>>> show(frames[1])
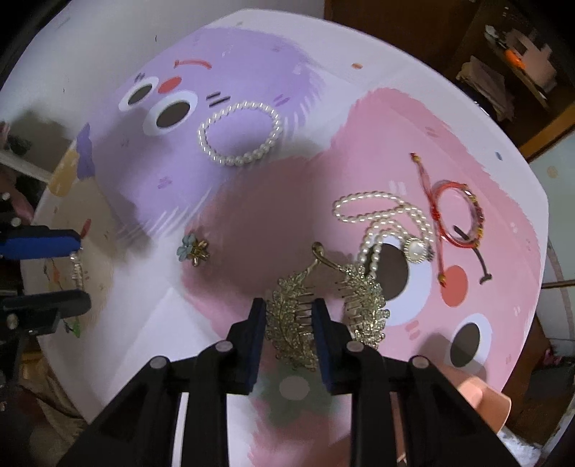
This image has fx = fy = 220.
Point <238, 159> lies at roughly 6.2in from the camera.
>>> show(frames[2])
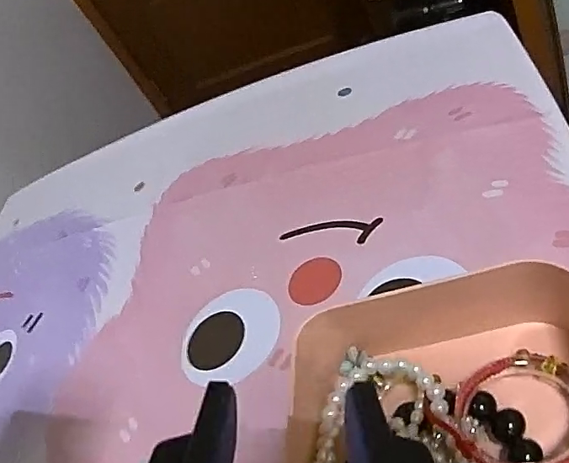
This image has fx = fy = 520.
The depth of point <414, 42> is 17.4in.
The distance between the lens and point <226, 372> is 11.3in.
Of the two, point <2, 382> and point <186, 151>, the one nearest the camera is point <2, 382>.
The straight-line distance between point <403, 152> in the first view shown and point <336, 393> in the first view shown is 7.3in.
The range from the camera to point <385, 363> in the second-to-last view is 2.7in.
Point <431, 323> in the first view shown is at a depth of 5.4in.
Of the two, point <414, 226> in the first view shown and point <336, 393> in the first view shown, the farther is point <414, 226> in the first view shown.
